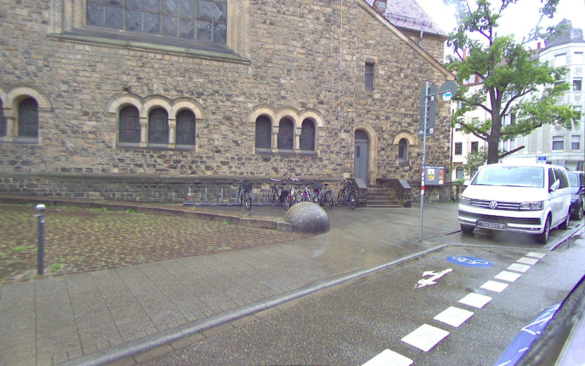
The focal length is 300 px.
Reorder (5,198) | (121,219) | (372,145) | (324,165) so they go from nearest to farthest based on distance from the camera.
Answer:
(121,219), (5,198), (324,165), (372,145)

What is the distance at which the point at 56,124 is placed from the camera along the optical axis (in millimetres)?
10859

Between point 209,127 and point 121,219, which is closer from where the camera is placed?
point 121,219

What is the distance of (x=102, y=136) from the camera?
11249mm

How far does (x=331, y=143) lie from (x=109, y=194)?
30.3ft

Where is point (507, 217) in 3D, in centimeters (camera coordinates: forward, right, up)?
(719, 520, -88)

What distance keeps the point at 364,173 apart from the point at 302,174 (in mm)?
4058

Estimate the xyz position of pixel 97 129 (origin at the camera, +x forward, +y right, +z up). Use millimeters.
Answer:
(11169, -7069, 1786)

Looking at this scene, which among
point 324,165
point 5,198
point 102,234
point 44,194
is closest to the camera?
point 102,234

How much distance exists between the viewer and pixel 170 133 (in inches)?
472

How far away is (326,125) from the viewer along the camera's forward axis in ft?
45.1

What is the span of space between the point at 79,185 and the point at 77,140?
1572mm

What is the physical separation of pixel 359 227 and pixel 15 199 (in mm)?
9943

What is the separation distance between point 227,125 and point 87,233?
723 cm

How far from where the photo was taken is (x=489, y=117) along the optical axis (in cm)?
3778

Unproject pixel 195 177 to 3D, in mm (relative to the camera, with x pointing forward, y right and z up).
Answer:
(12119, -3735, 56)

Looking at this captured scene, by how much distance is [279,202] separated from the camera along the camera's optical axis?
1184cm

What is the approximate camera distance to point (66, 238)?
19.1 ft

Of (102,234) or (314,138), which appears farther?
(314,138)

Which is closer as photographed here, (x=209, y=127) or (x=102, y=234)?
(x=102, y=234)

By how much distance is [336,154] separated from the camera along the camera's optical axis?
13905mm

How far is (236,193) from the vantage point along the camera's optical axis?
40.2 feet

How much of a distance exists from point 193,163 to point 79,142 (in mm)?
4014
